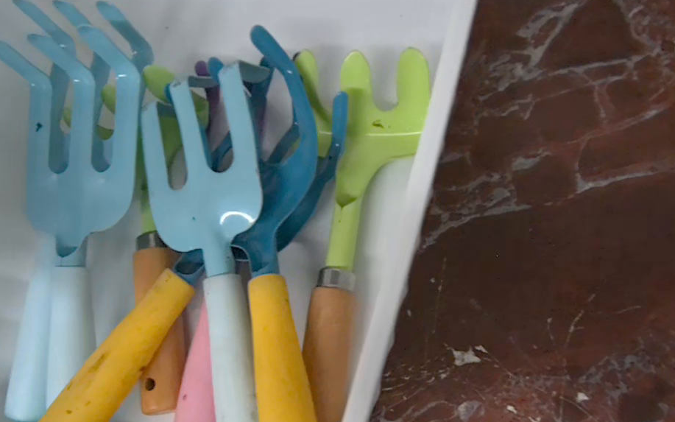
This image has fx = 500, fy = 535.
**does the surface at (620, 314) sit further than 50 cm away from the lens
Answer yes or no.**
no

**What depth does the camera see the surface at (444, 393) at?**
The distance from the camera to the surface at (444, 393) is 21.7 cm.

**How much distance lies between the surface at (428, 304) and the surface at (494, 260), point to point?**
distance from the surface at (428, 304) to the surface at (494, 260) is roughly 3.7 cm

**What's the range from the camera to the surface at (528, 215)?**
The depth of the surface at (528, 215) is 23.2 cm.

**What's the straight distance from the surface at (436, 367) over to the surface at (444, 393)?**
Taking depth into account, the surface at (436, 367) and the surface at (444, 393) are 1.2 cm apart.

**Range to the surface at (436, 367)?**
In camera coordinates, the surface at (436, 367) has a depth of 22.3 cm.

